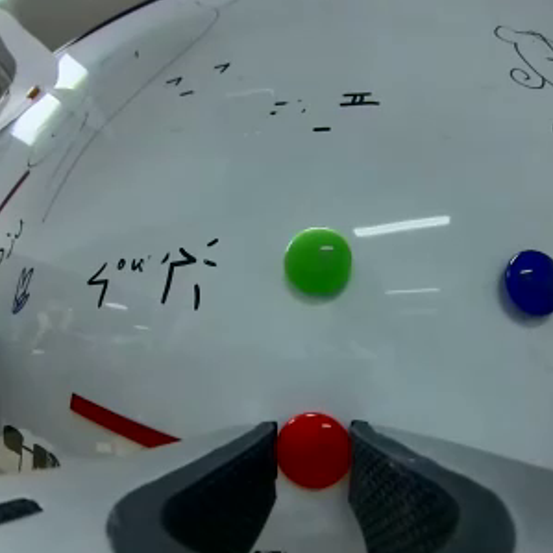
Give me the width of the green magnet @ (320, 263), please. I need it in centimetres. about 2.8 centimeters
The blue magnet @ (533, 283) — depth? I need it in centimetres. about 10.1 centimeters
